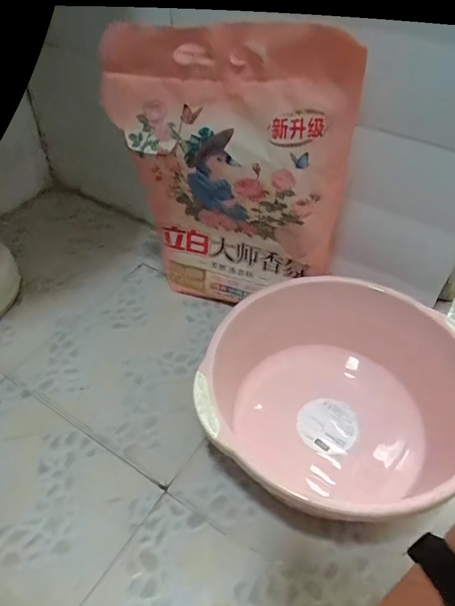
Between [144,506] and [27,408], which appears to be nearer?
[144,506]

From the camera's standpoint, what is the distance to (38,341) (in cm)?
69.3

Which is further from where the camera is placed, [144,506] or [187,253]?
[187,253]

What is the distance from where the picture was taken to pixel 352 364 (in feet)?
2.220

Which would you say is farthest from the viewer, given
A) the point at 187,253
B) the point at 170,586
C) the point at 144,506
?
the point at 187,253

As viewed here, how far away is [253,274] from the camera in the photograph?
0.680 m

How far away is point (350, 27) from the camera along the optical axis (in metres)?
0.354

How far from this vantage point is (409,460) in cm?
70.0

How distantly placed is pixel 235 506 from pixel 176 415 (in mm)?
130

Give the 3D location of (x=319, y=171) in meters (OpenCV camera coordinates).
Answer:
(0.107, -0.154, 0.503)

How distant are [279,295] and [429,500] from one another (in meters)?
0.303

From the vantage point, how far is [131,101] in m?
0.512

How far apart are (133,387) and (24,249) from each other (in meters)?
0.417

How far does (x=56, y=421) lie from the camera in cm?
59.7

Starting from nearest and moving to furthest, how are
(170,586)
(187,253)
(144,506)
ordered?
(170,586)
(144,506)
(187,253)

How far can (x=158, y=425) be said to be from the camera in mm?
557

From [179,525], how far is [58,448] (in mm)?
193

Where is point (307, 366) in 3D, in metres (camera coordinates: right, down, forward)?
(0.126, 0.099, 0.679)

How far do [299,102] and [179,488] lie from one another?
0.475m

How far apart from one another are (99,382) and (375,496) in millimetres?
488

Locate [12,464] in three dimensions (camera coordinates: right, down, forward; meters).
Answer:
(-0.282, 0.212, 0.566)

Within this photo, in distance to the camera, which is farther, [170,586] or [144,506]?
[144,506]

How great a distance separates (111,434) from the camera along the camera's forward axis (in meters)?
0.584
